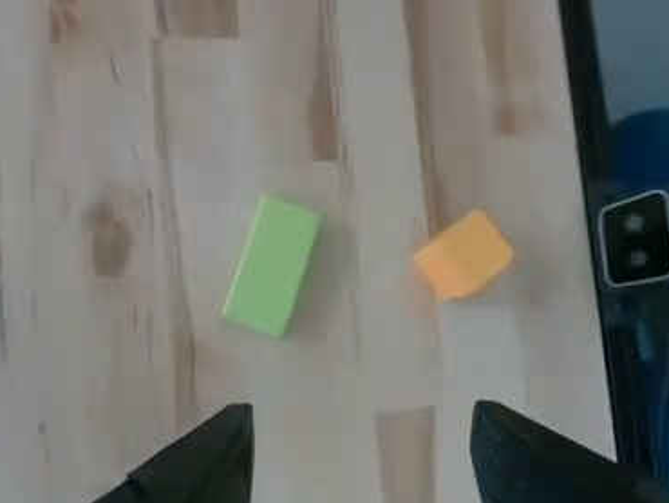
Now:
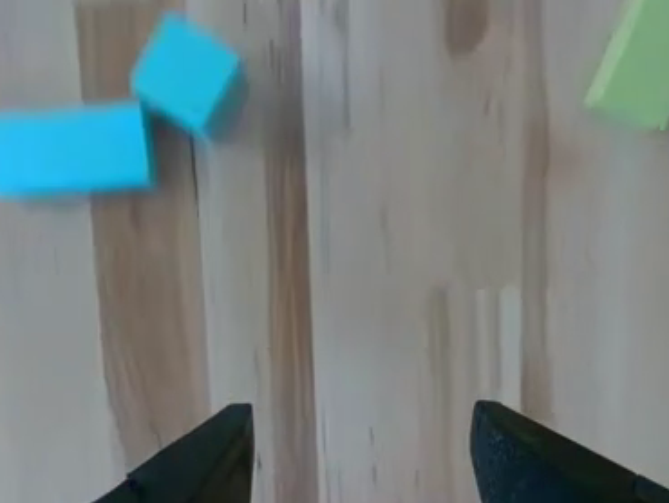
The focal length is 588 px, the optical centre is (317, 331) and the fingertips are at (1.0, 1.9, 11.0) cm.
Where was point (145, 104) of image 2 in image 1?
out of view
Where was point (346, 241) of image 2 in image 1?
[4, 450]
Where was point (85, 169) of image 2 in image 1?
out of view
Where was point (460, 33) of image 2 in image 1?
[105, 259]
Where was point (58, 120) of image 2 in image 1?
out of view
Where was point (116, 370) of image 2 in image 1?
out of view
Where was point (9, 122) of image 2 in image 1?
out of view
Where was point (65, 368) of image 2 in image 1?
out of view
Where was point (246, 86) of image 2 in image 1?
out of view
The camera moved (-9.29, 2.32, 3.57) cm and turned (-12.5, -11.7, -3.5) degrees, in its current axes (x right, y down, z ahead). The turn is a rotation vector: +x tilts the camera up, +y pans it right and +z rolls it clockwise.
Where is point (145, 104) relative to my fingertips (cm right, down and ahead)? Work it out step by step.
Match in image 1: out of view, so can't triangulate
Estimated depth ≈ 22.1 cm
Right of the camera = (x - centre x) × depth / focal length = (145 - 317) × 22.1 / 588 = -6.5 cm
Down from the camera = (y - centre y) × depth / focal length = (104 - 331) × 22.1 / 588 = -8.5 cm
From the fingertips = (right, down, depth) - fingertips = (-6.5, -8.5, 22.1) - (1.0, 1.9, 11.0) = (-7.5, -10.4, 11.1) cm
Between the fingers? no
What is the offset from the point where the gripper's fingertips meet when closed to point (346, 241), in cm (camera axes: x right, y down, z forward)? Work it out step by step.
Match in image 1: (4, 450)
Lens distortion: small
Corrected for the turn = (4, 450) rotated by (12.5, 11.7, 3.5) degrees = (146, 302)
Disparity in x = 146 - 346 = -200 px
Pixels from centre = 146 - 317 = -171 px
Depth = (focal length × move right - pixels from centre × move ahead) / disparity = (588 × (-9.29) - (-171) × 3.57) / (-200) = (-5462.52 - (-610.47)) / (-200) = -4852.05 / (-200) = 24.3 cm
Right of the camera = (x - centre x) × depth / focal length = (346 - 317) × 24.3 / 588 = 1.2 cm
Down from the camera = (y - centre y) × depth / focal length = (241 - 331) × 24.3 / 588 = -3.7 cm
From the fingertips = (right, down, depth) - fingertips = (1.2, -3.7, 24.3) - (1.0, 1.9, 11.0) = (0.2, -5.6, 13.3) cm
Between the fingers? no
